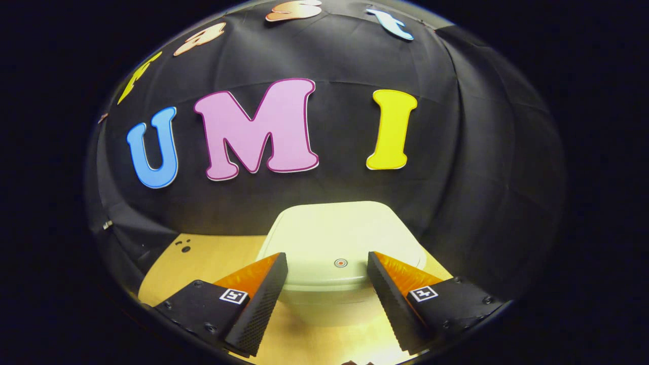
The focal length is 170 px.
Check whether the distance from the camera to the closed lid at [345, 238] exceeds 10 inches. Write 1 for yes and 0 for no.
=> 0
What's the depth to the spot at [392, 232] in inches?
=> Estimated at 8.2 inches.
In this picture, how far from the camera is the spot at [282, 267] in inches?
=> Estimated at 5.2 inches.
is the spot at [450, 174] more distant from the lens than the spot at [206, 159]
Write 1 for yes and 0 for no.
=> 1
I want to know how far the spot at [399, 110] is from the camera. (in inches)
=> I'd estimate 16.1 inches.
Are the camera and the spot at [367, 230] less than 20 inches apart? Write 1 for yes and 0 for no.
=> 1
